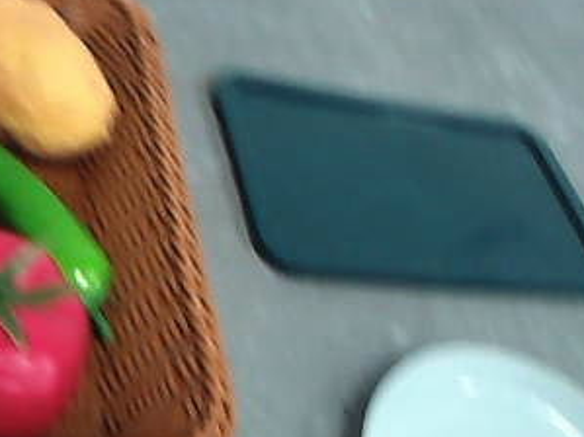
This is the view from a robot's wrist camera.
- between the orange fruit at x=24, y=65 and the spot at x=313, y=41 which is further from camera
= spot at x=313, y=41
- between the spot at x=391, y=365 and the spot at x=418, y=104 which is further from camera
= spot at x=418, y=104
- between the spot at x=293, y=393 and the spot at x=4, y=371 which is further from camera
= spot at x=293, y=393
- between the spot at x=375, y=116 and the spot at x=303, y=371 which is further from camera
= spot at x=375, y=116
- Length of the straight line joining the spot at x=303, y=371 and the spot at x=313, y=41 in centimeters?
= 29.1
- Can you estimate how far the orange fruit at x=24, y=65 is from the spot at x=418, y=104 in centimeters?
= 33.0
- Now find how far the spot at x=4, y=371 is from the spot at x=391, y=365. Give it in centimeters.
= 24.2
